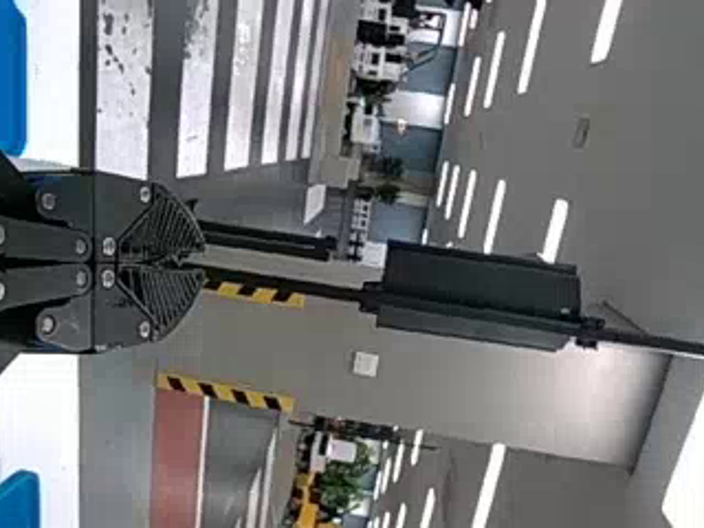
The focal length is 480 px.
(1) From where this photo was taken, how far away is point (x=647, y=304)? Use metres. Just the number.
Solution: 2.671
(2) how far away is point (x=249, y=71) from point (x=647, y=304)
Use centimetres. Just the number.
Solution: 297.5
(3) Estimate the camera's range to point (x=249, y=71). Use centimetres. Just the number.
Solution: 338.0
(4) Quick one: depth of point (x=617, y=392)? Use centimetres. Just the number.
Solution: 244.6
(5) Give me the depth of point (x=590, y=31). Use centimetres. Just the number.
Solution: 425.1
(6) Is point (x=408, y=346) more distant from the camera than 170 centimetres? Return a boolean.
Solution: true
